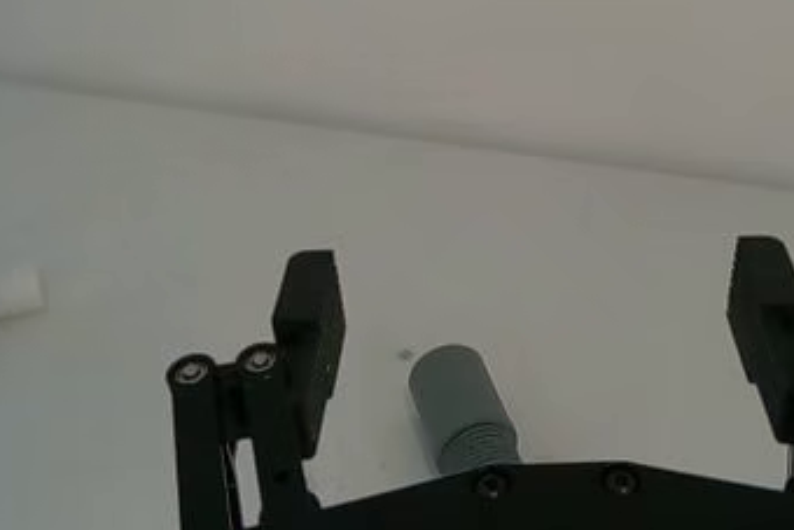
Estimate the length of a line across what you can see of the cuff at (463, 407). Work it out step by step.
Real size: about 2.5 cm
Endpoints: (418, 419), (500, 398)
Size in pixels = sqrt((500 - 418)^2 + (419 - 398)^2) = 85 px
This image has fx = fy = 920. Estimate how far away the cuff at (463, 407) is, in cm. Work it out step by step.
Distance = focal length * real size / size in pixels = 920 * 2.5 / 85 = 27.1 cm
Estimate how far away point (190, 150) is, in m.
0.438
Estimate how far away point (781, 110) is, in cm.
39.5
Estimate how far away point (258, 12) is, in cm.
43.8
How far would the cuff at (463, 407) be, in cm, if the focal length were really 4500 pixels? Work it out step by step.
Distance = focal length * real size / size in pixels = 4500 * 2.5 / 85 = 132.4 cm
